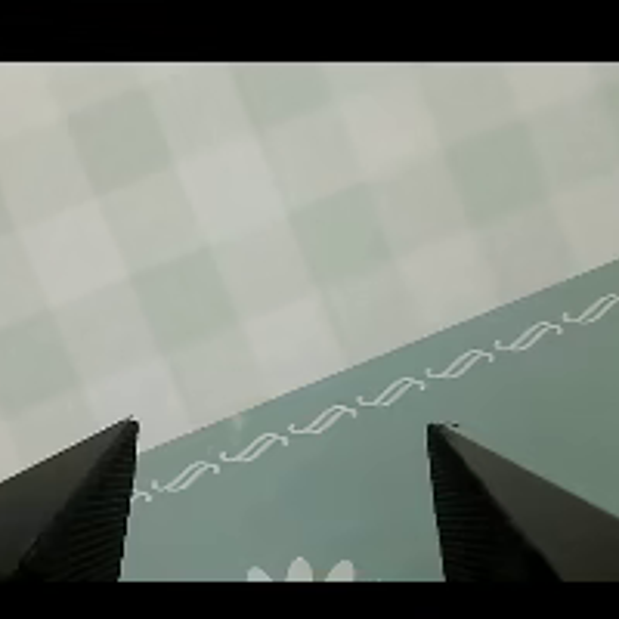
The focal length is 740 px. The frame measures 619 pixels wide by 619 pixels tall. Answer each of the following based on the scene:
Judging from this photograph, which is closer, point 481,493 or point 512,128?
point 481,493

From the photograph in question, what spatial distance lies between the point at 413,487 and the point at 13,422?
18.8 centimetres

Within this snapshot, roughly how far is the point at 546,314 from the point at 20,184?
0.822 ft

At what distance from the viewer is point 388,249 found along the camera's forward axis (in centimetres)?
34.8

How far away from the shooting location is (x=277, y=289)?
13.57 inches

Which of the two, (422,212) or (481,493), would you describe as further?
(422,212)

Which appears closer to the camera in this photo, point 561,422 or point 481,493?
point 481,493

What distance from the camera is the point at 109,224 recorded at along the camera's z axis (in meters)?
0.339

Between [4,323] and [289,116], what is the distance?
0.161 metres

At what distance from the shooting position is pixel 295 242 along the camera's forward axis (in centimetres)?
34.5

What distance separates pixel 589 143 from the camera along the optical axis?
35.4cm

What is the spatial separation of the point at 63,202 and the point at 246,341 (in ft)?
0.342

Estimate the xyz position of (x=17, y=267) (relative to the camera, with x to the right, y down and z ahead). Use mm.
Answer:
(-133, -19, 336)

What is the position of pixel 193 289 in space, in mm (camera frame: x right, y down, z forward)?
(-53, -9, 342)

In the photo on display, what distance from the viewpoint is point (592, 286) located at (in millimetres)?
356

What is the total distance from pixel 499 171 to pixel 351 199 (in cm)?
7.1

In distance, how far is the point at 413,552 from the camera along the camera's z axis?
0.350 meters

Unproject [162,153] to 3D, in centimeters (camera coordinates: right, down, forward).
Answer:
(-6.7, -7.1, 34.0)

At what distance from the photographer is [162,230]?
340mm

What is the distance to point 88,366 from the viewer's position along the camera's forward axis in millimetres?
339

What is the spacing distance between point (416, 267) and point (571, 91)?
109 millimetres
